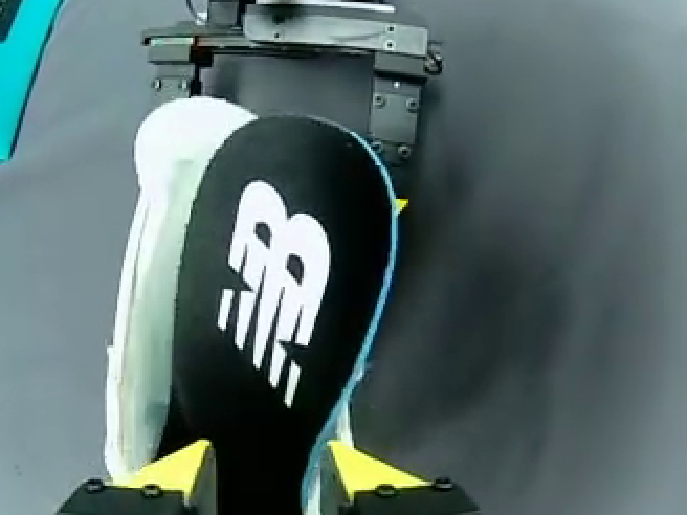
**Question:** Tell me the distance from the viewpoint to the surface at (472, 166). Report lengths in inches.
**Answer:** 8.8

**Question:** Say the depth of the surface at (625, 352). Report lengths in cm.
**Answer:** 20.3

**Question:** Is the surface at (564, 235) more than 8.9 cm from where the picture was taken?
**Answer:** Yes.

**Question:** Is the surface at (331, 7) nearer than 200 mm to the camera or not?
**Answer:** Yes.

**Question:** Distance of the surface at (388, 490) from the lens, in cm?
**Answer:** 8.2

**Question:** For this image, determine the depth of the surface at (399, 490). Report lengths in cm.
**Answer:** 8.1

